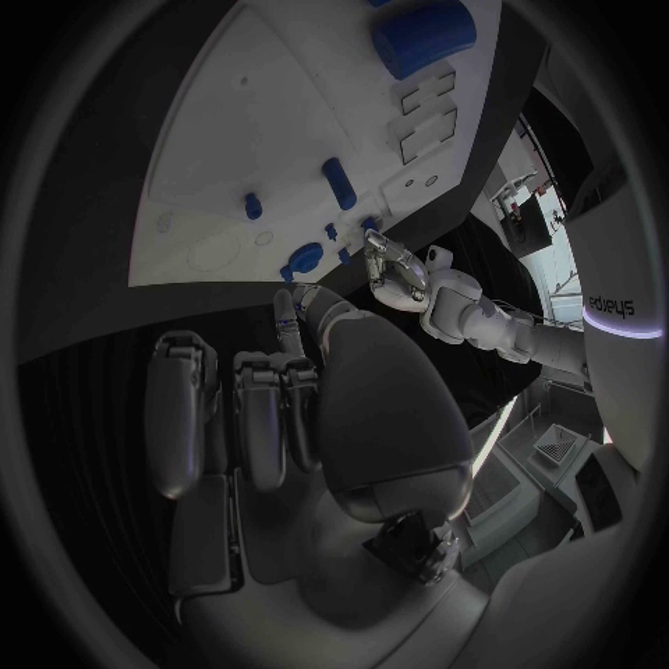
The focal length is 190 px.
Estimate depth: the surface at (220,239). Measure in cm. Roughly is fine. I'd estimate 17 centimetres.
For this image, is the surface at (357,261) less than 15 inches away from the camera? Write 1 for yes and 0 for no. 0
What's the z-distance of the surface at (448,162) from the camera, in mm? The depth is 199 millimetres.
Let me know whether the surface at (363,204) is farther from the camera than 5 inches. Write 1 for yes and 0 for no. 1
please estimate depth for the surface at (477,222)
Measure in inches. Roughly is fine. I'd estimate 47 inches.
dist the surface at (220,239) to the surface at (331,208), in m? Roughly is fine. Close to 0.14 metres.
